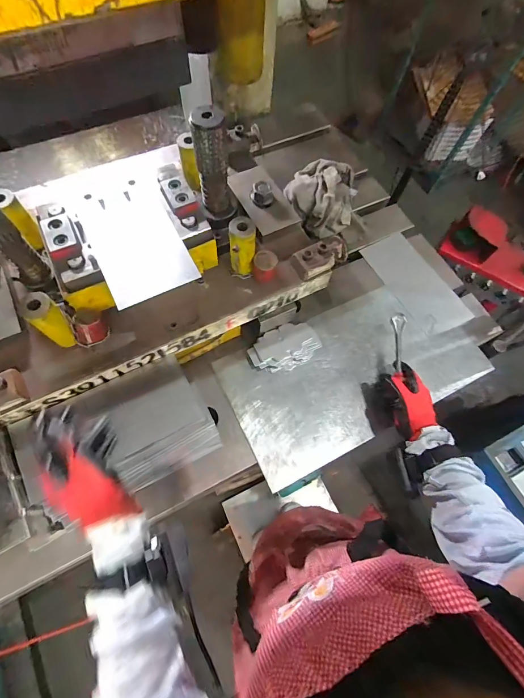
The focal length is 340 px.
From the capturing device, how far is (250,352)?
64.8cm

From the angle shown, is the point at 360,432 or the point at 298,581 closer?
the point at 298,581

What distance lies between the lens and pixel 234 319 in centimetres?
57.8

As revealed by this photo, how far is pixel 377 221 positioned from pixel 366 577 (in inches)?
29.90

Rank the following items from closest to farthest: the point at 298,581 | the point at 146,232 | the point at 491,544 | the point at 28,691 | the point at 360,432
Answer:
the point at 491,544
the point at 298,581
the point at 146,232
the point at 360,432
the point at 28,691

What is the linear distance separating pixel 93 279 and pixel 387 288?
0.582m

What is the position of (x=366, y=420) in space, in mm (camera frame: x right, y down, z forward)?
(192, 131, 632)

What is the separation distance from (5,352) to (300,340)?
486mm

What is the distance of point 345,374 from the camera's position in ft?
2.179

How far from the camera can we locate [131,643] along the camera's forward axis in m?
0.314

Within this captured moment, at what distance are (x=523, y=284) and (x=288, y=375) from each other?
0.988 meters

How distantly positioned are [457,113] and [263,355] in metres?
2.243

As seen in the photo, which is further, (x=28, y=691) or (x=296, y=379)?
(x=28, y=691)

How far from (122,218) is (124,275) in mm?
105

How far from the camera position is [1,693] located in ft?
3.550

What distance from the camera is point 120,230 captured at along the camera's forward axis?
1.685 ft

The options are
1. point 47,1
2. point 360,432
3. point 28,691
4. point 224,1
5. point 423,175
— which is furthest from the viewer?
point 423,175

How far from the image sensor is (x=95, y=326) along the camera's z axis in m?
0.506

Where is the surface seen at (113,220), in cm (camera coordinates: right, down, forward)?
(-22.4, -19.4, 51.8)

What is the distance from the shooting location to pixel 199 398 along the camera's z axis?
635mm

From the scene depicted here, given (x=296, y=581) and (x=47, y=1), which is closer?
(x=47, y=1)

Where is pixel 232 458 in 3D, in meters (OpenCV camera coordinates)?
(-0.053, 0.194, 0.610)

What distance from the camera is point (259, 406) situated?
0.639 metres
